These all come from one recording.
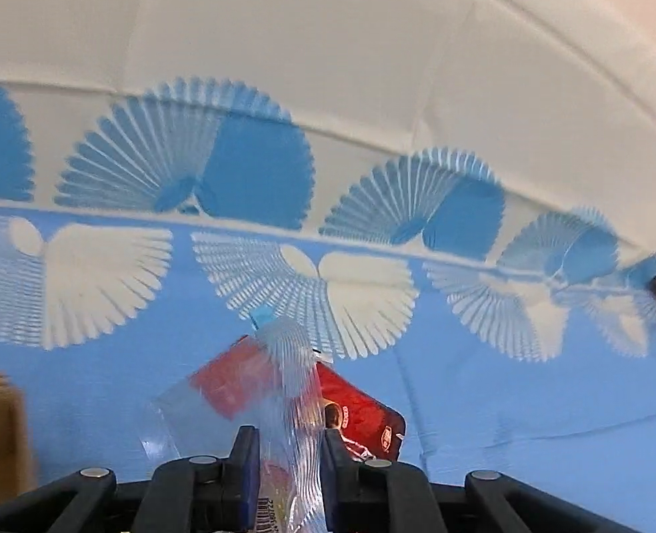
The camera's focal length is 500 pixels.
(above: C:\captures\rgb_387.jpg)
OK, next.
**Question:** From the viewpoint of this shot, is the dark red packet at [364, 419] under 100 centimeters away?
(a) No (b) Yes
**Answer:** b

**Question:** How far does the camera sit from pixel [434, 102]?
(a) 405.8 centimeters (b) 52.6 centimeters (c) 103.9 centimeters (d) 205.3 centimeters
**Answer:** b

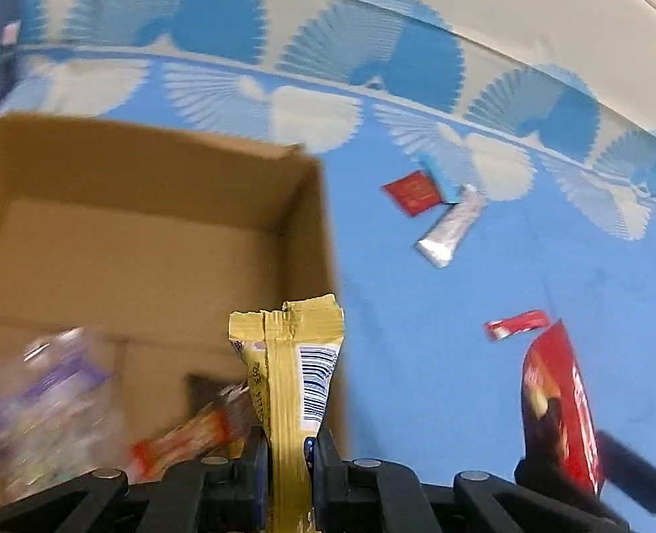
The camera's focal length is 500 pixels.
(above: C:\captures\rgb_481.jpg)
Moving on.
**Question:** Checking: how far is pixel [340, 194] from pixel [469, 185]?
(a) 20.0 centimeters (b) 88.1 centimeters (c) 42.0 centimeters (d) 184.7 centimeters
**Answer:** a

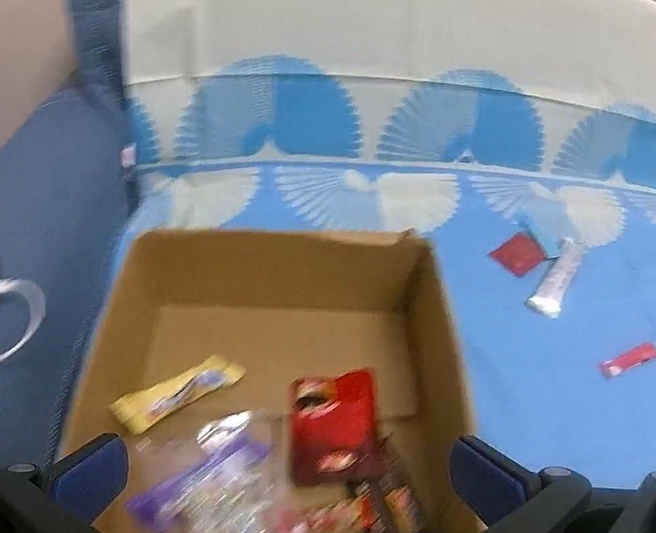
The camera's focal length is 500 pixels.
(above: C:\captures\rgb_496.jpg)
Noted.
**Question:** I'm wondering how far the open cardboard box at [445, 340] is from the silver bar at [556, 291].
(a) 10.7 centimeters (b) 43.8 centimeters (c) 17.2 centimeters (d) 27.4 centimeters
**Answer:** d

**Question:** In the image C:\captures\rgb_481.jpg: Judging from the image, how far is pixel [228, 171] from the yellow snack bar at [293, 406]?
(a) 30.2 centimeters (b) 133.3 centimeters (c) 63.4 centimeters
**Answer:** a

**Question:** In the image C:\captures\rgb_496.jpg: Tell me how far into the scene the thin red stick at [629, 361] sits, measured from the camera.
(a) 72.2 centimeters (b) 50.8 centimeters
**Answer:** b

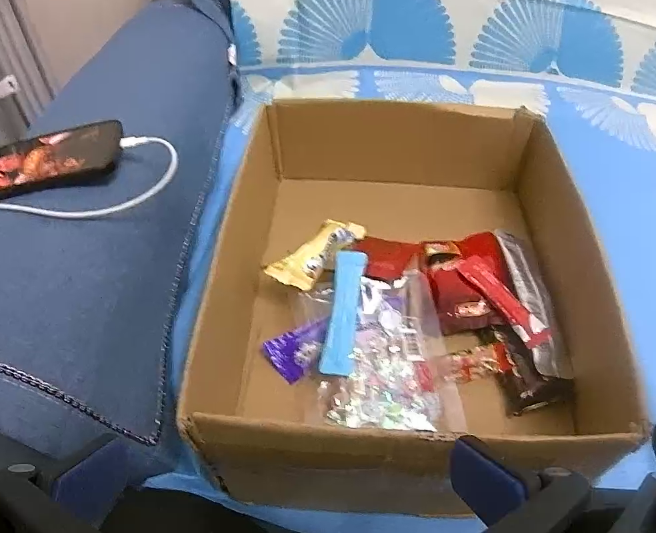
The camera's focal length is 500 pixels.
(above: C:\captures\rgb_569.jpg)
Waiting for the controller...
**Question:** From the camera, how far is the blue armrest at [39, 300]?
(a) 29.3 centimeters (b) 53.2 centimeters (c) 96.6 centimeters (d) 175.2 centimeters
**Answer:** a

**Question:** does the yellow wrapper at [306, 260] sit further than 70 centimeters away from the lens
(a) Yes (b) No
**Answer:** b

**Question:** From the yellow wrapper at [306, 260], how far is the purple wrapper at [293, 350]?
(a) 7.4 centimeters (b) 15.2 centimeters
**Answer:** a

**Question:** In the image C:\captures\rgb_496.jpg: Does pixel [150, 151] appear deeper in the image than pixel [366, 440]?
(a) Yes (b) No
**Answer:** a

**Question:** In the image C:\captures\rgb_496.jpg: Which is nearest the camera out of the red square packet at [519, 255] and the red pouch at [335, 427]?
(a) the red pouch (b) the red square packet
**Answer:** a

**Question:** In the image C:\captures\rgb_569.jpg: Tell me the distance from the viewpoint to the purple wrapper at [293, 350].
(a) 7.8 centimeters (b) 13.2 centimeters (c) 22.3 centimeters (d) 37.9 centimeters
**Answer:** d

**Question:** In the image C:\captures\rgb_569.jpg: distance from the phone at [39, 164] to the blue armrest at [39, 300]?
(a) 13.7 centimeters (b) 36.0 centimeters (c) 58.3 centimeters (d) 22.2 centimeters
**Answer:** a

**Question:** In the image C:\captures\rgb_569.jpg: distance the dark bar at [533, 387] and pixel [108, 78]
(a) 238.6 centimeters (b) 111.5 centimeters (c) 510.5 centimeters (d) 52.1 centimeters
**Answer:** d

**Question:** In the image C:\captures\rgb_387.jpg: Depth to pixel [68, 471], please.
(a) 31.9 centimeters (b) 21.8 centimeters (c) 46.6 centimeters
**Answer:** a

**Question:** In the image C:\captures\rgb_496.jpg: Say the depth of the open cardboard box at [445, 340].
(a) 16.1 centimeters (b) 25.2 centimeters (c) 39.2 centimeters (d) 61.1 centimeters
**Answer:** c

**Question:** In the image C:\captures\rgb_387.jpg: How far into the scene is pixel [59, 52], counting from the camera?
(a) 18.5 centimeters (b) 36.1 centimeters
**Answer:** b

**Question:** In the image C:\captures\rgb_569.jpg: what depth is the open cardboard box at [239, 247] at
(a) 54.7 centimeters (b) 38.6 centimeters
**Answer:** b

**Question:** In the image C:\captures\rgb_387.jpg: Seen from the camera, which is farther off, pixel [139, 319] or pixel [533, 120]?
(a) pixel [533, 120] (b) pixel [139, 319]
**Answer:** a

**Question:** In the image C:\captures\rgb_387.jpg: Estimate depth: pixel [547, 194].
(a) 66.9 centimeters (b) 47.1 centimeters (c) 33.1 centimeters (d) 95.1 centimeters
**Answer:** a

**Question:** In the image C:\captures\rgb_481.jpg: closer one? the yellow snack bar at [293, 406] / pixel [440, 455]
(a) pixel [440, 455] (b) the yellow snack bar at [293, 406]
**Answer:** b

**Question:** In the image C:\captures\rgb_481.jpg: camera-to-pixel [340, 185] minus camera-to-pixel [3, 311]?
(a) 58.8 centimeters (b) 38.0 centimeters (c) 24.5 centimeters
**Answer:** c

